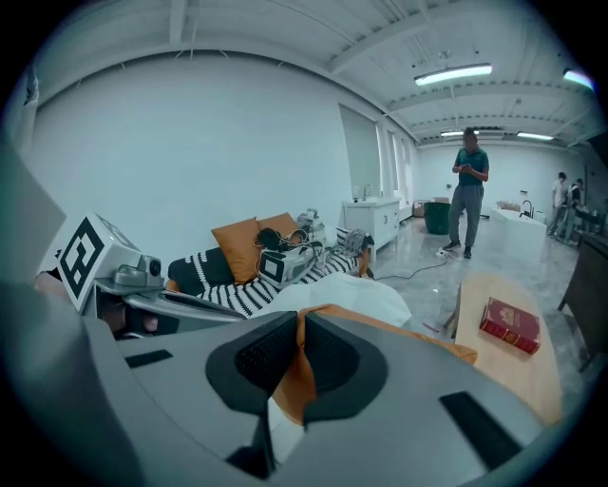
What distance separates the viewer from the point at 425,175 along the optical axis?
3.771 metres

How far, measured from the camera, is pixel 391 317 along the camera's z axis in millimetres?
483

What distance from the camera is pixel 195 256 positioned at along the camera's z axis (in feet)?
3.354

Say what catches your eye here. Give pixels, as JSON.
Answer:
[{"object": "cushion", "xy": [295, 388]}]

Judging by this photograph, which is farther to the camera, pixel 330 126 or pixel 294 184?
pixel 330 126

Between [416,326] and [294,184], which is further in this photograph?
[294,184]

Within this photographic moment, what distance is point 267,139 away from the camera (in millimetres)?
1233

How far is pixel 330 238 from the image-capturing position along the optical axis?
1.345m

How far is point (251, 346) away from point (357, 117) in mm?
3375

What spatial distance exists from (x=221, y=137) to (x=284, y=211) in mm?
924

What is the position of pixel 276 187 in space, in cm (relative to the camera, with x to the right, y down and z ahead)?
(-27.1, -53.0, 137.8)

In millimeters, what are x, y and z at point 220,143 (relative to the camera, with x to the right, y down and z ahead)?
(-725, -852, 1009)

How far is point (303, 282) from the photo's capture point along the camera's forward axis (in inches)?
38.34

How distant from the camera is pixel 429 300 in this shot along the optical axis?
0.995 meters

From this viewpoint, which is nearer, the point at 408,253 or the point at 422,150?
the point at 408,253

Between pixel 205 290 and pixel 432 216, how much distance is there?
11.936 feet

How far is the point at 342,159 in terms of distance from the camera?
1.851 meters

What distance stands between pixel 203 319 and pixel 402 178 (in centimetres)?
479.3
